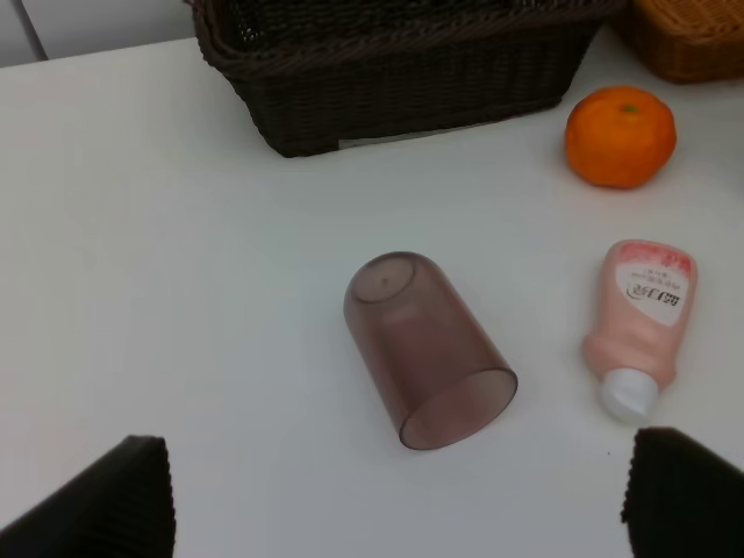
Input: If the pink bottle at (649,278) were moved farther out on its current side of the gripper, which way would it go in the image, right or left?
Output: Right.
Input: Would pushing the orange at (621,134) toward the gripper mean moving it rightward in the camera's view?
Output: No.
